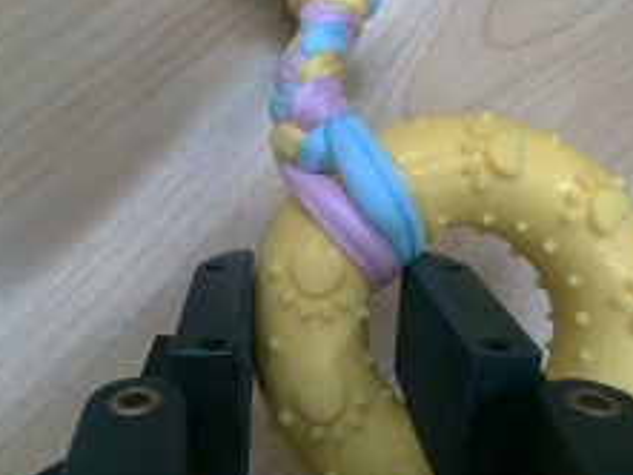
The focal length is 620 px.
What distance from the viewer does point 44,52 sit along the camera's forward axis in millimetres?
142

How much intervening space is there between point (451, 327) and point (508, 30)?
0.336 feet

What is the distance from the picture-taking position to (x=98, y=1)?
0.147m

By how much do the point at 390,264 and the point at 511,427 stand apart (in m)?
0.029

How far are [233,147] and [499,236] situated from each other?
6.6 cm

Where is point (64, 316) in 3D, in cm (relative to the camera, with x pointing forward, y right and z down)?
(12.7, -5.3, 1.7)

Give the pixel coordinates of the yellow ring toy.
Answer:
(519, 236)

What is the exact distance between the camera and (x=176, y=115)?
14.2 centimetres

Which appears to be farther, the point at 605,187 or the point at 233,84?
the point at 233,84

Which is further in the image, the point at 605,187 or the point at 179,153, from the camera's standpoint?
the point at 179,153

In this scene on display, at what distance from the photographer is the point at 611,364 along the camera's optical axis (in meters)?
0.094

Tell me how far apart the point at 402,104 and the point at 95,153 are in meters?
0.071

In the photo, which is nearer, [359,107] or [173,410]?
[173,410]

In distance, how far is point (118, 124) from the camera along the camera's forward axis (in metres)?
0.140

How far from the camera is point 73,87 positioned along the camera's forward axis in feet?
0.462

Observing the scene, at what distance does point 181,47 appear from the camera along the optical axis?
14.6cm

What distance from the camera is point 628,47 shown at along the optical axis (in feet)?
0.520

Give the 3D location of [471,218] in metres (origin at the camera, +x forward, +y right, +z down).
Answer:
(0.098, 0.023, -0.003)
